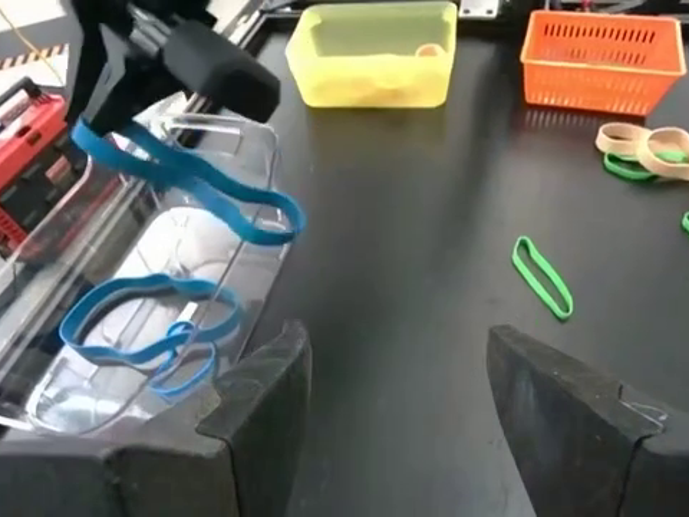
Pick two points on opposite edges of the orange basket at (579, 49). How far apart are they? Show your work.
Real size ≈ 15.2 cm
Opposite edges: (521, 59), (684, 68)
Size in pixels = √((684 − 521)² + (68 − 59)²) = 163 px
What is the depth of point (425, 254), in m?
0.41
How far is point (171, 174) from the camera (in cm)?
31.2
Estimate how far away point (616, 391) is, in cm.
7.1
